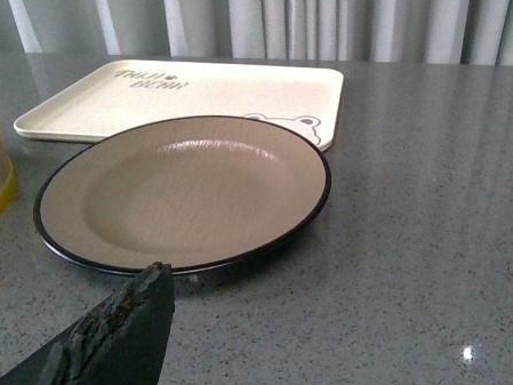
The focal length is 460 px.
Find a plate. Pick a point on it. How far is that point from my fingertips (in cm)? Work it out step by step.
Where the fingertips would meet: pixel (348, 276), depth ≈ 10.0 cm
Plate: pixel (193, 194), depth ≈ 39.5 cm
Ahead = object depth − fingertip depth = 39.5 − 10.0 = 29.5 cm
Right of the fingertips ≈ -11.1 cm
Down from the fingertips ≈ -0.5 cm
Distance = √(ahead² + right² + down²) = √(29.5² + (-11.1)² + (-0.5)²) = 31.5 cm
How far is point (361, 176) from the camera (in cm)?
45.5
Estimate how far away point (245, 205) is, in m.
0.38
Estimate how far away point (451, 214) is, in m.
0.40
